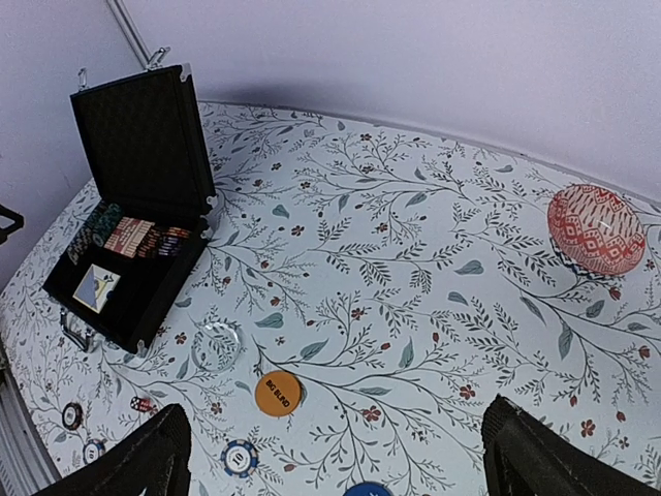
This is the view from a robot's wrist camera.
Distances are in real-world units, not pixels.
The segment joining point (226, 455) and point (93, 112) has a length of 52.4cm.
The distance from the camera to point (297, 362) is 34.6cm.
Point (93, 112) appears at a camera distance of 44.4cm.
